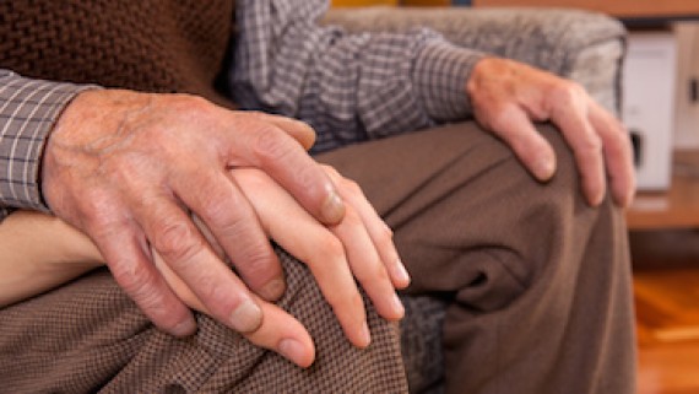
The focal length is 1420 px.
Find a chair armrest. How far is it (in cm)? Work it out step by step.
Pixel: (518, 37)
Edge pixels: (331, 10), (621, 57)
Span in the image = √((621 - 331)² + (57 - 10)²) = 294 px
True span ≈ 35.4 cm
Depth = focal length · true span / span in the image = 1420 · 35.4 / 294 = 171.0 cm
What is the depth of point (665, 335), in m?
2.378
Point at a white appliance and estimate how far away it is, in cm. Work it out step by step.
Pixel: (650, 104)
Edge pixels: (649, 32), (653, 189)
Span in the image = √((653 - 649)² + (189 - 32)²) = 157 px
True span ≈ 29.7 cm
Depth = focal length · true span / span in the image = 1420 · 29.7 / 157 = 268.6 cm
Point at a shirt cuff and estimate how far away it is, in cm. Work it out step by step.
Pixel: (444, 79)
Edge pixels: (444, 42), (445, 120)
Span in the image = √((445 - 444)² + (120 - 42)²) = 78 px
True span ≈ 8.9 cm
Depth = focal length · true span / span in the image = 1420 · 8.9 / 78 = 162.0 cm
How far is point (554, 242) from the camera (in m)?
1.355
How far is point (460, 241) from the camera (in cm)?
136.2
